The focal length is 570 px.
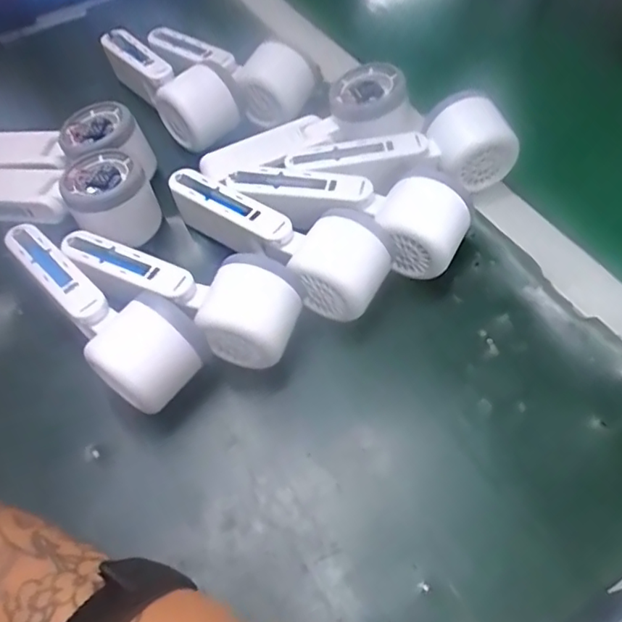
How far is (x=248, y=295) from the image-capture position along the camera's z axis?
0.356 meters

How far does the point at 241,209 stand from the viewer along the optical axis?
391mm

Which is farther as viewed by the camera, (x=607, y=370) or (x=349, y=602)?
(x=607, y=370)

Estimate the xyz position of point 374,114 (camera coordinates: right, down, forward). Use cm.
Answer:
(4.6, -14.3, 41.4)

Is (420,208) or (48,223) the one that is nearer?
(420,208)

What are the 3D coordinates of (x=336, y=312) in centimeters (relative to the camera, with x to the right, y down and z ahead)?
(1.7, 0.1, 37.5)

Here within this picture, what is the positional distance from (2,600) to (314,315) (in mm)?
226

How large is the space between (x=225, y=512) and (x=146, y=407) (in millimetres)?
79

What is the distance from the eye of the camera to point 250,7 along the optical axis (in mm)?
695

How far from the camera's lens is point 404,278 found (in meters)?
0.396

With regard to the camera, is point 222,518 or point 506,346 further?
point 506,346

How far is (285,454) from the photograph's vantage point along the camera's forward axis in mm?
340

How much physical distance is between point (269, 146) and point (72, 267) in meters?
0.169

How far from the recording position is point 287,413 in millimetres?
352

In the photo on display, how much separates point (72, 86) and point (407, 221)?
1.241 feet

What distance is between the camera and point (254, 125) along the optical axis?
47.8 cm

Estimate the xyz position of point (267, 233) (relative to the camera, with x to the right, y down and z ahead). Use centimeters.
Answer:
(-2.9, -5.1, 37.3)

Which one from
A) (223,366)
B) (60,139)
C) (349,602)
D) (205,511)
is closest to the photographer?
(349,602)

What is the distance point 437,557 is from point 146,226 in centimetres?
30.3

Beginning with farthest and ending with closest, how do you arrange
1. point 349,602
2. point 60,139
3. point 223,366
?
point 60,139 > point 223,366 > point 349,602

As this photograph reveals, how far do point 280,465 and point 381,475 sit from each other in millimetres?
59

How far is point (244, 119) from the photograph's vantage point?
470 mm

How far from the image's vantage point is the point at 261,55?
443mm
